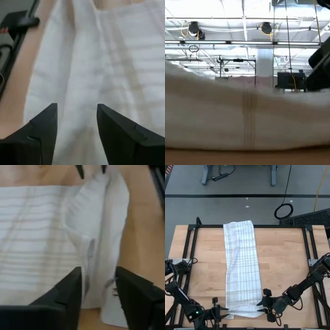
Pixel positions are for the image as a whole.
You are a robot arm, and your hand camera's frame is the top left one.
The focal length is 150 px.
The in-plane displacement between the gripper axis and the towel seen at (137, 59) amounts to 0.08m to the right and 0.02m up.
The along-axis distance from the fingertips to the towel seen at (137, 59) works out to 0.08m.
